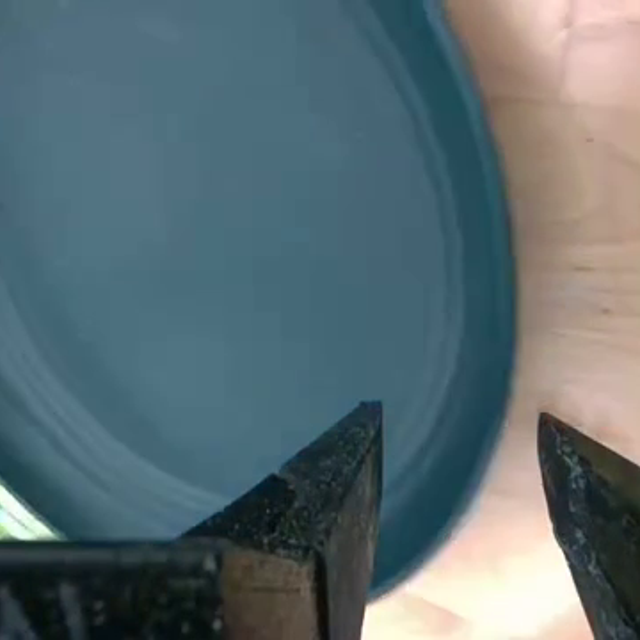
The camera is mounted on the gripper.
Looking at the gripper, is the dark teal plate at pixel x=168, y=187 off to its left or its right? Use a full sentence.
The side of the gripper that the dark teal plate at pixel x=168, y=187 is on is the left.
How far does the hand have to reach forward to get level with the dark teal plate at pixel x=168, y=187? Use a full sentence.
Counting only the direction the gripper points, the dark teal plate at pixel x=168, y=187 is ahead of the jaw tips by 2 in.
